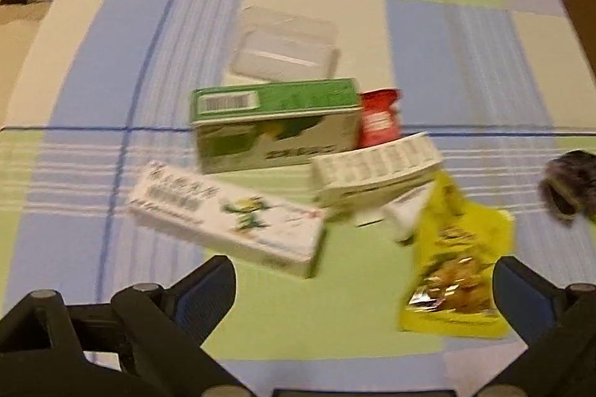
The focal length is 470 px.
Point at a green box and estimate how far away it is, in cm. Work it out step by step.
Pixel: (251, 125)
Opposite edges: (194, 131), (359, 116)
Apparent size = √((359 − 194)² + (131 − 116)²) = 166 px
Real size ≈ 11.2 cm
Distance from the camera = focal length × real size / apparent size = 470 × 11.2 / 166 = 31.7 cm
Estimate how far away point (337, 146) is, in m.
0.345
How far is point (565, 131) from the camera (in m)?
0.412
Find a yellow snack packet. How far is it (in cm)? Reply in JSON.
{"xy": [462, 239], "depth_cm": 31.1}
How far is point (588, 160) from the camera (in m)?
0.351
